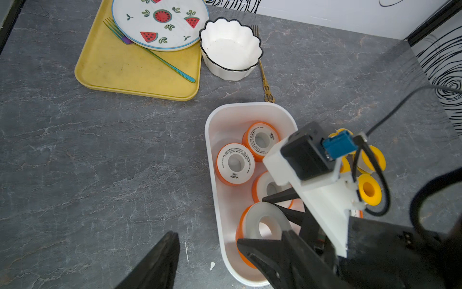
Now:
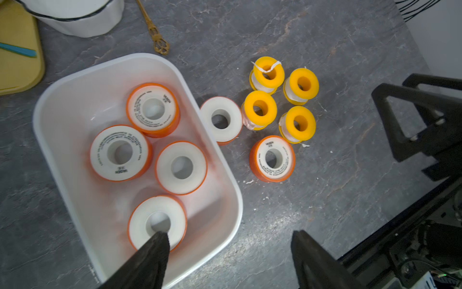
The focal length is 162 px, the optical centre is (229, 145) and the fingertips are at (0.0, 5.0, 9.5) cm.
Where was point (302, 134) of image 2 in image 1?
[369, 199]
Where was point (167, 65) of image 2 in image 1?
[287, 116]
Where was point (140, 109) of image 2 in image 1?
[253, 137]
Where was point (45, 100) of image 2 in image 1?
[214, 114]
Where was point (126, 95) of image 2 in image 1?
[247, 125]
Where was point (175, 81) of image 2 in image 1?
[285, 127]
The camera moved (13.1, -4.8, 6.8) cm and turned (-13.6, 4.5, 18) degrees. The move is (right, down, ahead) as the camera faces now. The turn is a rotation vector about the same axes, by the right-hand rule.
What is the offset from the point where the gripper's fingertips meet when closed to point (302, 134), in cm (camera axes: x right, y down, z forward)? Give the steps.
Same point in image 1: (369, 199)
Lens distortion: small
Without the rotation = (369, 199) rotated by (13.6, -4.5, -18) degrees = (349, 118)
Parallax in x = 349 - 302 = 47 px
Pixels from centre = 349 - 229 = 120 px
Depth = (focal length * move right - pixels from centre * move ahead) / parallax = (162 * 13.1 - 120 * 6.8) / 47 = (2122.2 - 816) / 47 = 1306.2 / 47 = 27.8 cm
Right of the camera = (x - centre x) * depth / focal length = (302 - 229) * 27.8 / 162 = 12.5 cm
Down from the camera = (y - centre y) * depth / focal length = (134 - 145) * 27.8 / 162 = -1.9 cm
Offset = (right, down, depth) - fingertips = (12.5, -1.9, 27.8) - (0.0, 5.0, 9.5) = (12.5, -6.9, 18.3) cm
Between the fingers? no
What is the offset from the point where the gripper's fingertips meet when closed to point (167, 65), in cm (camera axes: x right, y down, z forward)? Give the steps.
Same point in image 1: (287, 116)
Lens distortion: small
Without the rotation = (287, 116) rotated by (13.6, -4.5, -18) degrees = (259, 59)
Parallax in x = 259 - 167 = 92 px
Pixels from centre = 259 - 229 = 30 px
Depth = (focal length * move right - pixels from centre * move ahead) / parallax = (162 * 13.1 - 30 * 6.8) / 92 = (2122.2 - 204) / 92 = 1918.2 / 92 = 20.9 cm
Right of the camera ~ -8.1 cm
Down from the camera ~ -9.7 cm
Offset = (right, down, depth) - fingertips = (-8.1, -9.7, 20.9) - (0.0, 5.0, 9.5) = (-8.1, -14.7, 11.4) cm
Between the fingers? no
